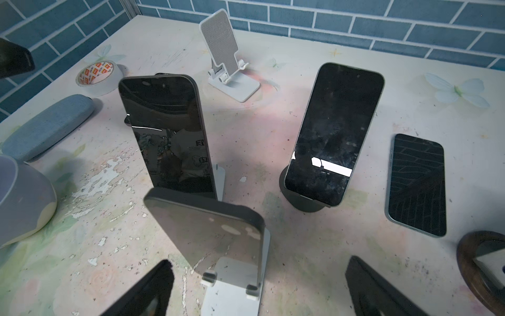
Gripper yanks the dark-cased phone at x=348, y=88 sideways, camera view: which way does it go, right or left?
left
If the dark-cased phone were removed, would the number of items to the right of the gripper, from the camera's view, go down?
yes
